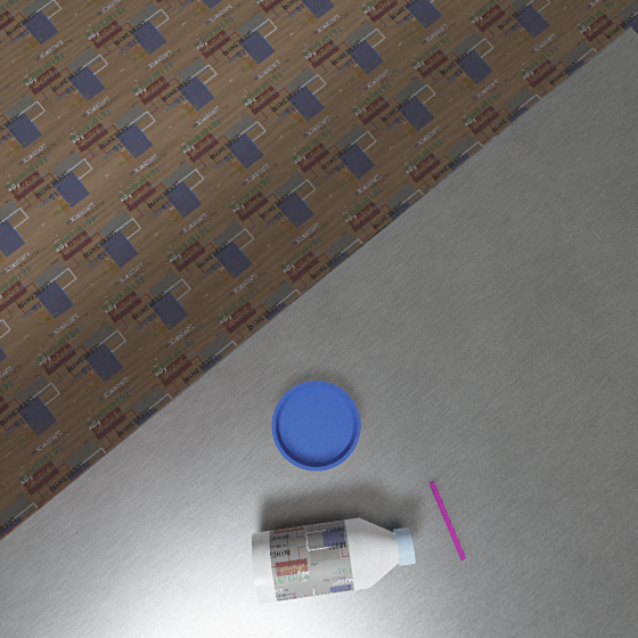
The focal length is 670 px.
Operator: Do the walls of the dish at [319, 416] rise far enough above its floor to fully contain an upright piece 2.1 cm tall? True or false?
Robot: False
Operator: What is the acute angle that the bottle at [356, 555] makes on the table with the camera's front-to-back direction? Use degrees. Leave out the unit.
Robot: 79
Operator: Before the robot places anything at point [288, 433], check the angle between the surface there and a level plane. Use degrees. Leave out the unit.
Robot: 0
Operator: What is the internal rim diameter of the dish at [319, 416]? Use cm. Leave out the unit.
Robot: 7.4
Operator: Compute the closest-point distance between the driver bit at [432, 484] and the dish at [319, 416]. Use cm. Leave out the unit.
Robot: 7.5
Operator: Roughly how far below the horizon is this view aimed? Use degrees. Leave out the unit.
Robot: 82
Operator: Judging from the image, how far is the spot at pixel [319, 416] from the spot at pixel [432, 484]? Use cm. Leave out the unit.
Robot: 11.9
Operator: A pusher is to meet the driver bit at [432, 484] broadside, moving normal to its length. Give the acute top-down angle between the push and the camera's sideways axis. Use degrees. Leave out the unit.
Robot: 25
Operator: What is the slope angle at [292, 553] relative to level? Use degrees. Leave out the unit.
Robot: 27
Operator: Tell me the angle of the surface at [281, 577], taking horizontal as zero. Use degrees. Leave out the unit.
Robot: 8
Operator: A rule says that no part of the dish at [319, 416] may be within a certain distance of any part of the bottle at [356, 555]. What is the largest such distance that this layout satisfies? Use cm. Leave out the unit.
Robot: 4.4
